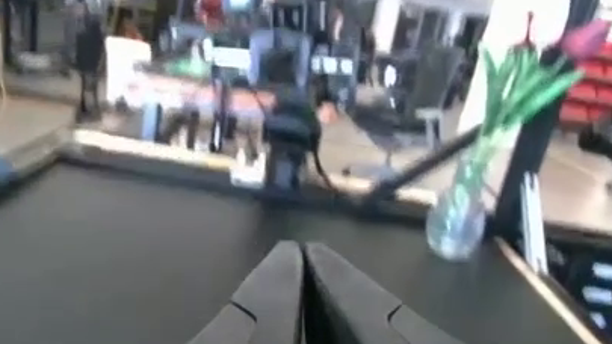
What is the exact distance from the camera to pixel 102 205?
0.627 metres

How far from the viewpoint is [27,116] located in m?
3.912

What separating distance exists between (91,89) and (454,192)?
4.189 meters

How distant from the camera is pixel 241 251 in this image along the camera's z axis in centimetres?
58.2

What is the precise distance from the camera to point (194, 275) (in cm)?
51.2

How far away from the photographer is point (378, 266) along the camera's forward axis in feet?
2.029

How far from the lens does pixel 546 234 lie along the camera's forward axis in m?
0.812

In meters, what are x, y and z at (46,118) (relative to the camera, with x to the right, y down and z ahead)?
(-2.198, -0.456, 3.952)

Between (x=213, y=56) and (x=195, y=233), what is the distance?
222 mm

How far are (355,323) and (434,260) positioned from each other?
0.627 m

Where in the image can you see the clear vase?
[458,213]

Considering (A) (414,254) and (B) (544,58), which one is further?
(A) (414,254)

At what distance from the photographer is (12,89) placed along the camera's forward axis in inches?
180.84

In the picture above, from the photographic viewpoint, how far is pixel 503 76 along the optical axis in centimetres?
59.7

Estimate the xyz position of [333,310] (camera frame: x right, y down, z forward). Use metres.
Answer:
(0.004, 0.022, 0.077)

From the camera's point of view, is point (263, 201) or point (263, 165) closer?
point (263, 201)

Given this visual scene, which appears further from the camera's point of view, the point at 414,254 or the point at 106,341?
the point at 414,254

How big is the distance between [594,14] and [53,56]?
521.6 cm
